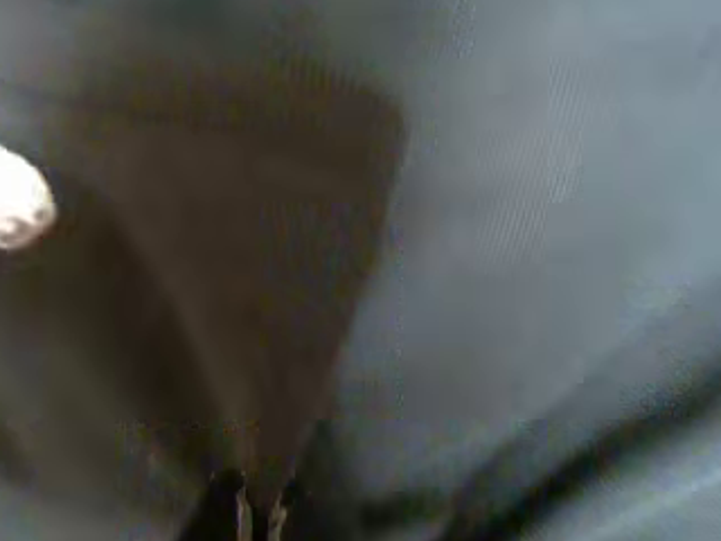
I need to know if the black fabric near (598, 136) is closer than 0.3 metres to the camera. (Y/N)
Y
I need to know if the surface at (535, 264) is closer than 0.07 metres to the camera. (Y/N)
N
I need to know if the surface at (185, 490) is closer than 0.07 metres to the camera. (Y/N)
N
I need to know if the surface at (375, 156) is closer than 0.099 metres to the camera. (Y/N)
N
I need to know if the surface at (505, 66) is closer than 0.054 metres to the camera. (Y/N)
N
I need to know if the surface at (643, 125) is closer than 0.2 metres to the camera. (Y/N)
Y
